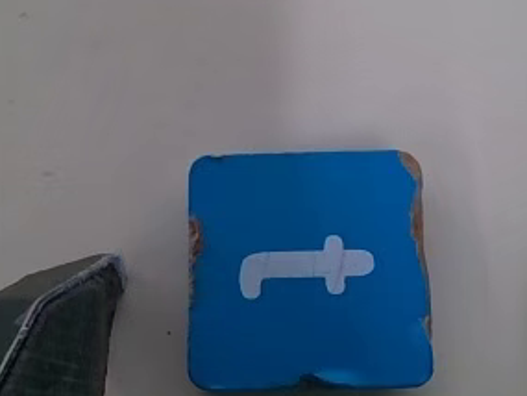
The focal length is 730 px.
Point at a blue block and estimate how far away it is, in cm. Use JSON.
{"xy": [306, 241], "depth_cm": 9.3}
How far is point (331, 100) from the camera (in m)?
0.115
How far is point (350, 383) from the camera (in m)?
0.089
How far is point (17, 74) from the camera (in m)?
0.115
